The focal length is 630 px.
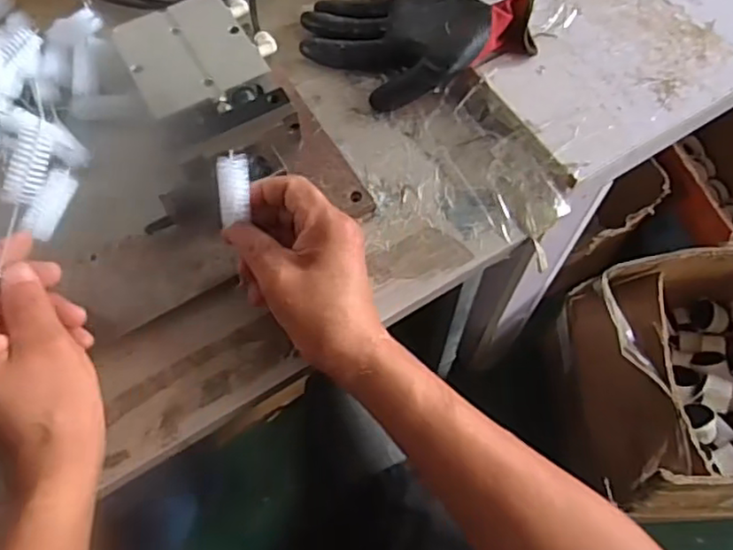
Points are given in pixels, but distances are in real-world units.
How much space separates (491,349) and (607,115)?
64.8 cm

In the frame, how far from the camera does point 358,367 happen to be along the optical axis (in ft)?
1.29

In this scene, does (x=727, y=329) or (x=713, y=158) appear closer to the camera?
(x=727, y=329)

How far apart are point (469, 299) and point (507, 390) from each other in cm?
58.2

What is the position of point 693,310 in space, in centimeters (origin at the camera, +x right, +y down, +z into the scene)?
(56.6, 5.9, 108.5)

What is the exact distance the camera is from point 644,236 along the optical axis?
3.705ft

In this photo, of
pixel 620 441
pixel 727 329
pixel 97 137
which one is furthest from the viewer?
pixel 727 329

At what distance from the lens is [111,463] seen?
0.43 metres

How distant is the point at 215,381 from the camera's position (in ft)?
1.47

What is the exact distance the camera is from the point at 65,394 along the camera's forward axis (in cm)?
36.5

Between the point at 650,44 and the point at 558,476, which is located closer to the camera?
the point at 558,476

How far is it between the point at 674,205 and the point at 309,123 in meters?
0.78

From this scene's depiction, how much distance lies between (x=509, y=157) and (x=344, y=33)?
196 mm

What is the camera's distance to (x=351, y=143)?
52.9 cm

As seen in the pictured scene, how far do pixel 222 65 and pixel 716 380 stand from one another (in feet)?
2.88

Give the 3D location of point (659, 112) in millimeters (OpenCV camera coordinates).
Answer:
(248, -138, 513)

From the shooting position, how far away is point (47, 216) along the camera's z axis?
0.42 m

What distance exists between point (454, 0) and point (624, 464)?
0.65m

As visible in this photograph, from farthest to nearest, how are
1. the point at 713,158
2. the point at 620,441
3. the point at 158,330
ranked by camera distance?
the point at 713,158
the point at 620,441
the point at 158,330

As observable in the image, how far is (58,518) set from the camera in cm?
35.9

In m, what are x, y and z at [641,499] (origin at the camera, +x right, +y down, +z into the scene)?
(0.343, 0.275, 0.810)

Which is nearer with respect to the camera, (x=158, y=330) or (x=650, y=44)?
(x=158, y=330)

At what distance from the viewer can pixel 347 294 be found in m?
0.40
